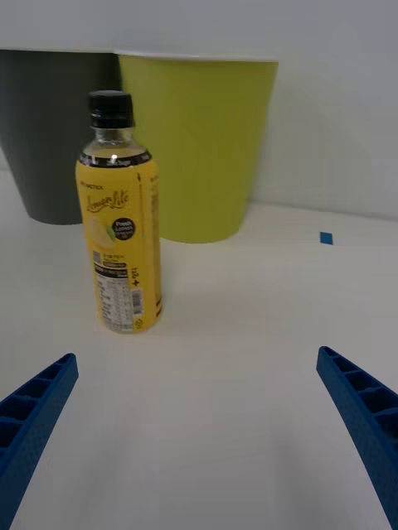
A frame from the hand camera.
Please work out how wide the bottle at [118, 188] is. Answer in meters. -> 0.059 m
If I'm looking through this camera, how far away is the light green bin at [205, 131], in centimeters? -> 36.6 cm
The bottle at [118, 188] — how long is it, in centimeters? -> 20.2 cm
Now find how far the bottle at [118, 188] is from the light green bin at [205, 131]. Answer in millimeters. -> 179 mm
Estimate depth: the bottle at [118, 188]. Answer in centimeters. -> 23.1 cm
